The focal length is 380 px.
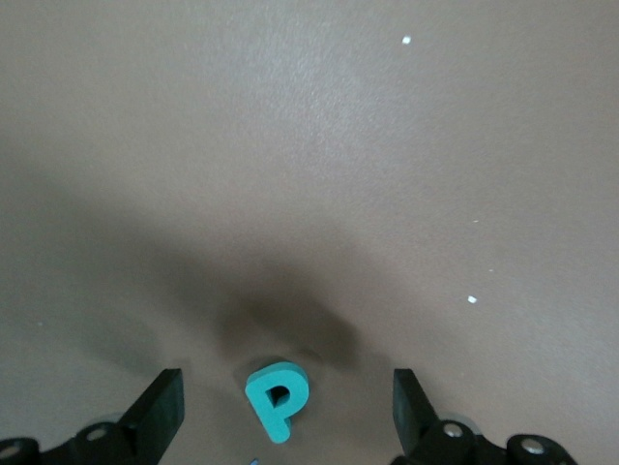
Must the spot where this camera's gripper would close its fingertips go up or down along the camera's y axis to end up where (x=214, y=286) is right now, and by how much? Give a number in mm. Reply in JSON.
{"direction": "up", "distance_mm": 41}

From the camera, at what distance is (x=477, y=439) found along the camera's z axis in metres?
0.103

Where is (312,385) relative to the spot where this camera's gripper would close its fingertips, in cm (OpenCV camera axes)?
(1.0, 0.4, 0.2)

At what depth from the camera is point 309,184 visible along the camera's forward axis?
15.5cm

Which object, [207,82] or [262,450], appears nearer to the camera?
[207,82]

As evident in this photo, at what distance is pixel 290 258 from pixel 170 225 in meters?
0.051

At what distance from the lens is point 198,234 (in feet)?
0.510

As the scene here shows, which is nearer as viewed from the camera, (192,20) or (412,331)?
(192,20)

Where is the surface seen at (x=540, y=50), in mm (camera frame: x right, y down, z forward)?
(93, -76, 152)

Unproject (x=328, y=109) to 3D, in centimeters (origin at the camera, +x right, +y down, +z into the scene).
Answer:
(0.6, -5.1, 15.1)

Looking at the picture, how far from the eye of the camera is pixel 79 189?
151mm

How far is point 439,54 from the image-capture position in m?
0.150

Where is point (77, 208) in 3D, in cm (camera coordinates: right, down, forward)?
(-9.6, -1.1, 15.2)

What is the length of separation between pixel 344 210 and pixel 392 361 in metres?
0.071

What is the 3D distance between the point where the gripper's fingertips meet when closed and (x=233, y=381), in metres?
0.025

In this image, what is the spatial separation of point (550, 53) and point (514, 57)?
1.5cm

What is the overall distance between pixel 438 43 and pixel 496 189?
0.064 metres

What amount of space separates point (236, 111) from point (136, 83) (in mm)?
40

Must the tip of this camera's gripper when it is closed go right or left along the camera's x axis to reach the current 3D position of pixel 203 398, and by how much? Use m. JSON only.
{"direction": "left", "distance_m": 0.038}

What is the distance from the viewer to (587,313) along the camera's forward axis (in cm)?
16.7

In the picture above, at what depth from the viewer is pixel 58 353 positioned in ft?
0.524

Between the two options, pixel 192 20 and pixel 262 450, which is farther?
pixel 262 450

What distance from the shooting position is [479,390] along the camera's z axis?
0.559 ft

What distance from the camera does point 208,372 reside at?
0.164 metres
